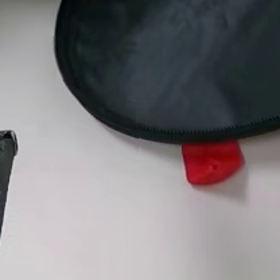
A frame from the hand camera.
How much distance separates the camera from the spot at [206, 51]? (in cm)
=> About 27.4 centimetres.
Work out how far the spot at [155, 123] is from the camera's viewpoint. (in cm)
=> It's 25.4 centimetres away.
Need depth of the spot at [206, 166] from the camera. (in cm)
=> Depth: 24.8 centimetres.
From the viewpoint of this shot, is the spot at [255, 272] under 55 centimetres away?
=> yes
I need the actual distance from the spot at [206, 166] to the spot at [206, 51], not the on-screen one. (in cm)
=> ~6.4 centimetres
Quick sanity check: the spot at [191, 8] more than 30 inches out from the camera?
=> no
